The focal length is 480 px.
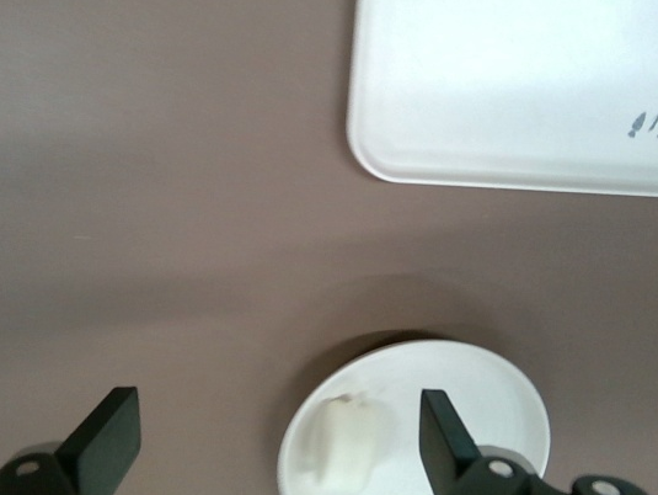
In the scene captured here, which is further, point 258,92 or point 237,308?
point 237,308

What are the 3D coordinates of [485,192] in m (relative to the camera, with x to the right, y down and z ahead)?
(0.104, -0.037, 0.321)

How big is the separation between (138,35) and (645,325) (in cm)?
40.4

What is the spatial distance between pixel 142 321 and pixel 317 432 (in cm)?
15.0

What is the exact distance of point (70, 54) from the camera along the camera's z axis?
0.27m

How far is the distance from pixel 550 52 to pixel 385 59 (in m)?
0.10

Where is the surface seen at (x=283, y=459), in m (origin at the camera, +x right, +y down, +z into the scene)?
(-0.033, 0.151, 0.340)

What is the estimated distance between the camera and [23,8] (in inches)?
10.08

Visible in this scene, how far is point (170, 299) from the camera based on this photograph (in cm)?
31.6

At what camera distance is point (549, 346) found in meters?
0.36

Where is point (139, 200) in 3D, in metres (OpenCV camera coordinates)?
(-0.119, -0.030, 0.295)

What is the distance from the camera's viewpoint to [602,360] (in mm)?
371

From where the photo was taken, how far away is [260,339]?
13.08 inches

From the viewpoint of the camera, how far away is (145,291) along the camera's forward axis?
1.025ft

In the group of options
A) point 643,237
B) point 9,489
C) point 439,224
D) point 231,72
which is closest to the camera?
point 9,489

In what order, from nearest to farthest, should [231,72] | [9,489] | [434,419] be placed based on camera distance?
[9,489] → [434,419] → [231,72]

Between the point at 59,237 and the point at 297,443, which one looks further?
the point at 297,443

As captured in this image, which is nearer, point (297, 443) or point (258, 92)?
point (258, 92)

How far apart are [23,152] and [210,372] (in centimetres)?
18.7

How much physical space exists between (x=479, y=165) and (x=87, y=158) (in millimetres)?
245

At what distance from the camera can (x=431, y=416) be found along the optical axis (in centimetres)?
13.9

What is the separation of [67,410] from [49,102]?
211 mm

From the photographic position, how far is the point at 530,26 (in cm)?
28.6
